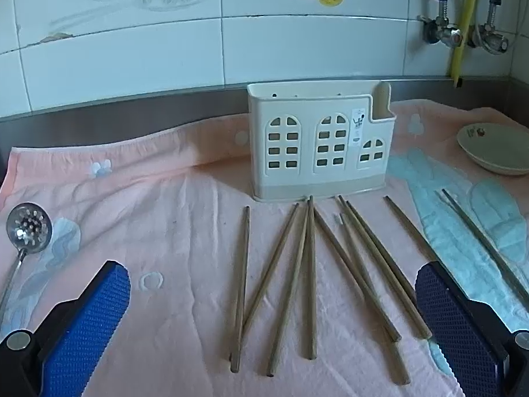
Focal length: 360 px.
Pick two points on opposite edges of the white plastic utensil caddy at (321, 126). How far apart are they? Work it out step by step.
Real size ≈ 15.5 cm
Edges: (320, 81), (325, 196)
Size in pixels = √((325 − 320)² + (196 − 81)²) = 115 px
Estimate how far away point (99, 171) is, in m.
0.508
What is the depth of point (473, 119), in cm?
62.9
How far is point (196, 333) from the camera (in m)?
0.284
